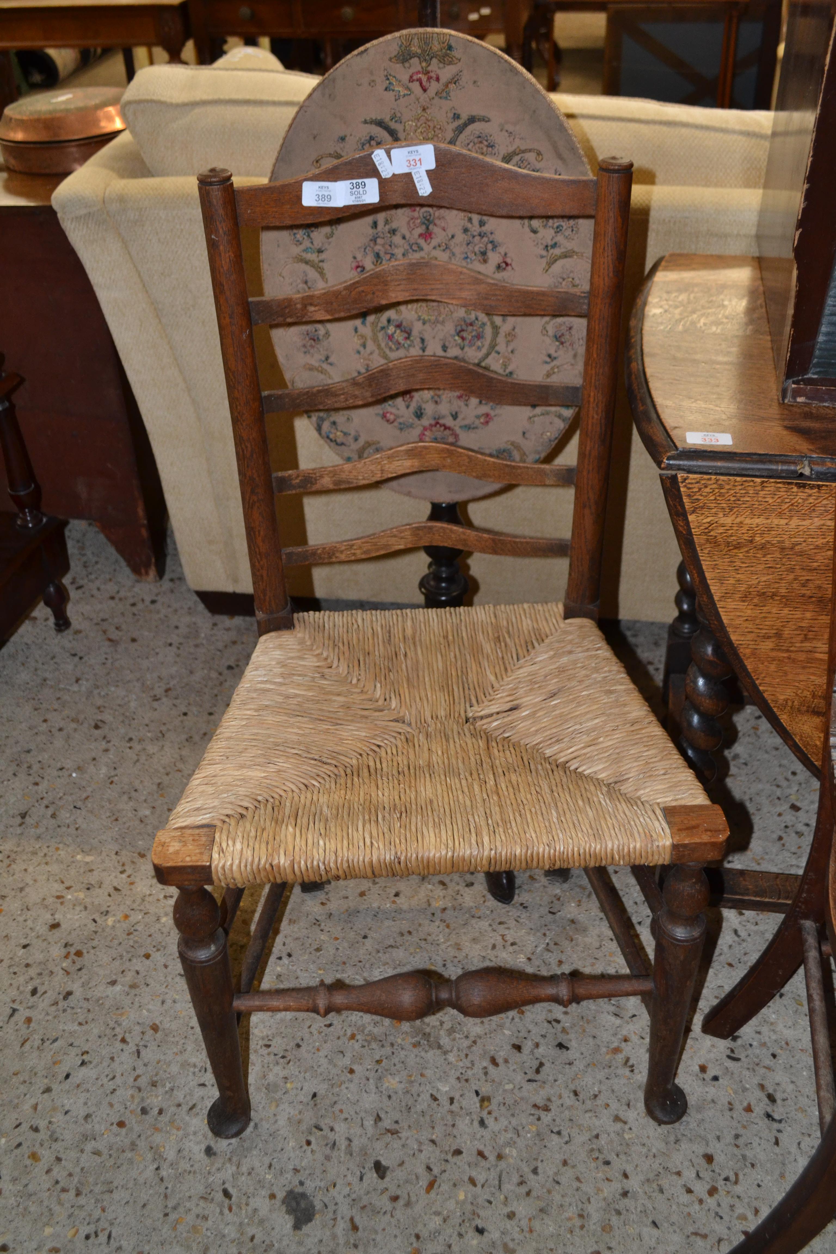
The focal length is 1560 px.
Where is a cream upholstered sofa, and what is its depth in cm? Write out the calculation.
Location: (183, 339)
Edge pixels: (93, 283), (750, 254)
Span in pixels = √((750 − 93)² + (283 − 254)²) = 658 px
Real span ≈ 87.8 cm
Distance = focal length × real span ÷ span in pixels = 1560 × 87.8 ÷ 658 = 208.2 cm
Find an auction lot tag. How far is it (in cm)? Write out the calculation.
Location: (341, 193)
Edge pixels: (302, 197), (379, 190)
Span in pixels = √((379 − 302)² + (197 − 190)²) = 77 px
Real span ≈ 7.8 cm
Distance = focal length × real span ÷ span in pixels = 1560 × 7.8 ÷ 77 = 158.0 cm
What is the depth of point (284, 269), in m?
1.765
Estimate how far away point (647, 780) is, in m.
1.516
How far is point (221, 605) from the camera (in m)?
2.487
